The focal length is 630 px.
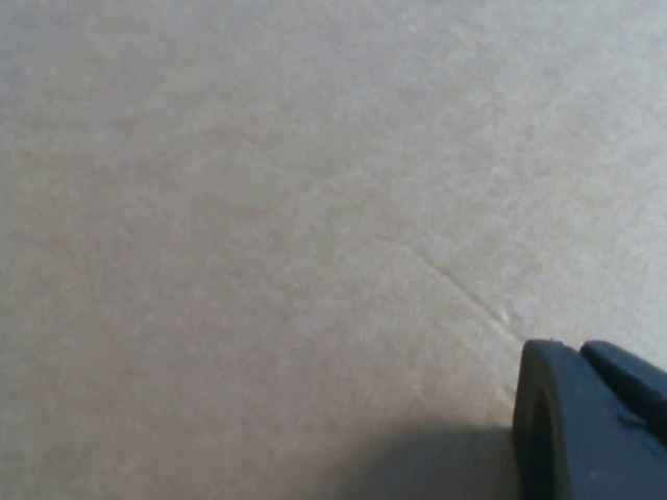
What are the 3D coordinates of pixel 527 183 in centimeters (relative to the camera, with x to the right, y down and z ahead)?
(5.8, -2.2, 18.3)

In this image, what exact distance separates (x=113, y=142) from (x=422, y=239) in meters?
0.086

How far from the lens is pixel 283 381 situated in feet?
0.449

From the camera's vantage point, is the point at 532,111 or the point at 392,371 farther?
the point at 532,111

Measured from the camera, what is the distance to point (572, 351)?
0.115m

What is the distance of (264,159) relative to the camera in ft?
0.569

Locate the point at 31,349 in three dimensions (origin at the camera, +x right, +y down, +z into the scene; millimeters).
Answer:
(-62, 19, 134)

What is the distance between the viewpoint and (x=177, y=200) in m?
0.161

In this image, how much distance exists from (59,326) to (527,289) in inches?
4.37

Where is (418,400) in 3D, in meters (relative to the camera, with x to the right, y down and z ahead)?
(0.020, 0.031, 0.139)

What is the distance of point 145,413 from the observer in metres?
0.129

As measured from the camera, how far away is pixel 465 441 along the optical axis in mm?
135

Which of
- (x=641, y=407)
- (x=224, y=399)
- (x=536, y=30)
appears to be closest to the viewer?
(x=641, y=407)

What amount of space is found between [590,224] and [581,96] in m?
0.057

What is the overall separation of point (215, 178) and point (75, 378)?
6.2cm

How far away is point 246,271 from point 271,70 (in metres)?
0.075

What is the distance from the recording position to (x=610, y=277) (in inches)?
6.54

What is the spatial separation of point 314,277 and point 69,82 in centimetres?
9.2

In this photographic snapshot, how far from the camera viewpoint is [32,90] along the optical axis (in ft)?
0.579

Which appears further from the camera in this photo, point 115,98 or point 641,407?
point 115,98

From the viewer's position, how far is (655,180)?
191 mm

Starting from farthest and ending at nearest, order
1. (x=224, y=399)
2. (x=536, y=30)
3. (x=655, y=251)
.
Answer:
1. (x=536, y=30)
2. (x=655, y=251)
3. (x=224, y=399)

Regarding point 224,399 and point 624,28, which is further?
point 624,28
